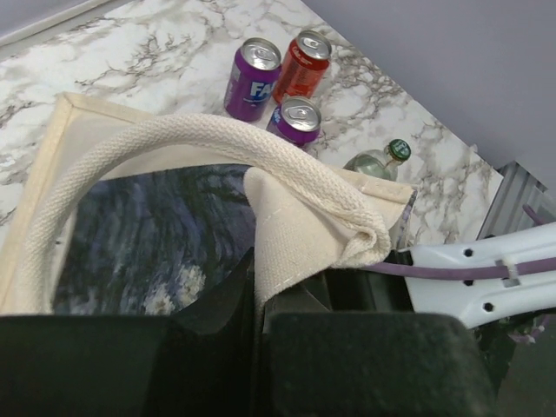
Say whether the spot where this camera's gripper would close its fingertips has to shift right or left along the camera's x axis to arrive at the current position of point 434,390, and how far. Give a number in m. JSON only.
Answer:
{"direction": "right", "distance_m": 0.020}

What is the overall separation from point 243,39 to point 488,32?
419 millimetres

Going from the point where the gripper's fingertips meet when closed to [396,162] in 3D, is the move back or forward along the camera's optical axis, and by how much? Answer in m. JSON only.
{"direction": "forward", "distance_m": 0.235}

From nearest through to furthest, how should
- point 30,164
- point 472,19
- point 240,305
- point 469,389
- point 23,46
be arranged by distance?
point 469,389, point 240,305, point 30,164, point 23,46, point 472,19

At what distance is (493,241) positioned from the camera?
0.211m

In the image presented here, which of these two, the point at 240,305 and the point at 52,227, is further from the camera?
the point at 52,227

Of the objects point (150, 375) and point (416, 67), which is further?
point (416, 67)

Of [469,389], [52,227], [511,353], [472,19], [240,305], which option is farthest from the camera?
[472,19]

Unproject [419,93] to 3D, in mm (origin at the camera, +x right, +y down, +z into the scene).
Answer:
(282, -244, 691)

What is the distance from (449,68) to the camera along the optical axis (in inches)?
25.34

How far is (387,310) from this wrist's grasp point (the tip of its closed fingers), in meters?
0.123

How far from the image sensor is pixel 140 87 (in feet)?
1.632

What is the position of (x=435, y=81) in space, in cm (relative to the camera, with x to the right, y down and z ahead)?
(30.9, -26.4, 67.6)

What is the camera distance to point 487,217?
2.051 feet

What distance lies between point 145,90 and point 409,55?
0.504 m

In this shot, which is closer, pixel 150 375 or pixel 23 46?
pixel 150 375

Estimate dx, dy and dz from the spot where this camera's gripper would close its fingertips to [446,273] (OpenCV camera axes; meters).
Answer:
(0.111, 0.019, 0.064)

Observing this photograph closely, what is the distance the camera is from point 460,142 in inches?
26.81

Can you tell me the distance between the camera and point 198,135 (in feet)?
0.430

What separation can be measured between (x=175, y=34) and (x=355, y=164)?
0.376 meters

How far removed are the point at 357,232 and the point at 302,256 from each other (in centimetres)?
2.4

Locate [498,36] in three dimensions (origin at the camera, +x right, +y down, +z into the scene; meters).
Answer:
(0.365, -0.296, 0.567)

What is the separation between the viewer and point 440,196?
60.8 cm

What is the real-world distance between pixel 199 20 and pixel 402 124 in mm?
412

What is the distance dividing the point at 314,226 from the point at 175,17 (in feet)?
1.943

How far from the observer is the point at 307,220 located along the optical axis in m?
0.118

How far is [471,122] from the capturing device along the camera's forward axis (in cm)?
68.7
